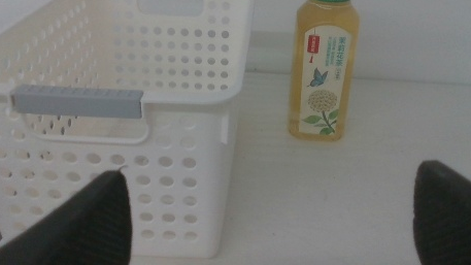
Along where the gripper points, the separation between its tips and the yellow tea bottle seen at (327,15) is 31 cm.
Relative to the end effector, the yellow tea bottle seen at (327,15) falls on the right.
